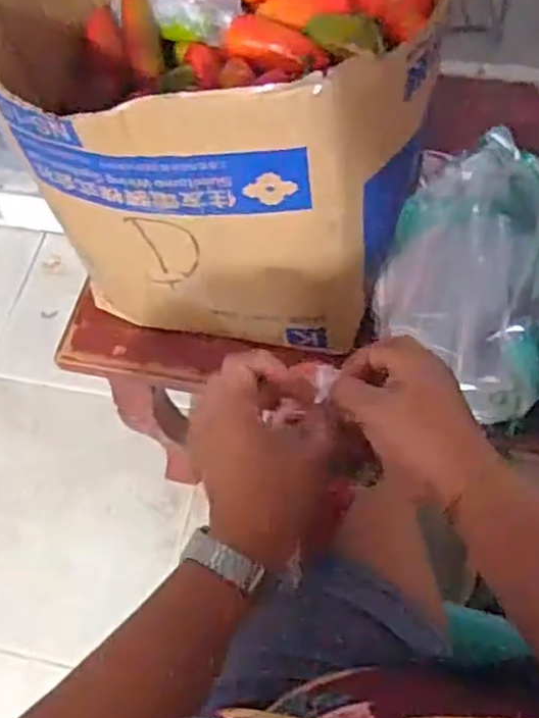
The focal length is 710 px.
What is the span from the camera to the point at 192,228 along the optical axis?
0.534 meters

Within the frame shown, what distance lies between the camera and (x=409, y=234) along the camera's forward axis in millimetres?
711

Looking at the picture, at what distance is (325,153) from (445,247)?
0.899 feet

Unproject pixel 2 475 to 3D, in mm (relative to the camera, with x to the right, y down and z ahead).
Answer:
(-403, 177, 1073)

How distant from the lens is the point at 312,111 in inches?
17.36

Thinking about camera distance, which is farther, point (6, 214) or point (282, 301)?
point (6, 214)

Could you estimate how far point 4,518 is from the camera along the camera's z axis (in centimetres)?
104.0

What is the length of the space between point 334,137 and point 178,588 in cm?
29.3

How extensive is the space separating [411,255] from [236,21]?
0.288m

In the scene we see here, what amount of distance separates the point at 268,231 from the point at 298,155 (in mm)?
70

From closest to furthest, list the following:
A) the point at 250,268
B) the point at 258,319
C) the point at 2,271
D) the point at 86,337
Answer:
the point at 250,268 < the point at 258,319 < the point at 86,337 < the point at 2,271

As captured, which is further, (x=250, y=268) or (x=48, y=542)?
(x=48, y=542)

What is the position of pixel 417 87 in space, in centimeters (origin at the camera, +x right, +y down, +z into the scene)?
(10.2, -18.8, 49.6)

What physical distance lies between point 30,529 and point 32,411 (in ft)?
0.584

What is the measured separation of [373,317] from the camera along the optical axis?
0.677 metres

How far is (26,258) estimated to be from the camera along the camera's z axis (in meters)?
1.285

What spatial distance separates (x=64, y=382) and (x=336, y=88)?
2.923 feet

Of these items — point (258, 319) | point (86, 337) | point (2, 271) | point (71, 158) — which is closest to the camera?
point (71, 158)

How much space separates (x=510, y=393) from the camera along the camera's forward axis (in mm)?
627

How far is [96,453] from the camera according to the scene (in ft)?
3.585

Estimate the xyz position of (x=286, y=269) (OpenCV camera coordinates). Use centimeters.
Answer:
(1.3, -7.0, 55.6)

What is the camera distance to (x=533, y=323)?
0.642 meters

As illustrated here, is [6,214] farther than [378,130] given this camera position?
Yes
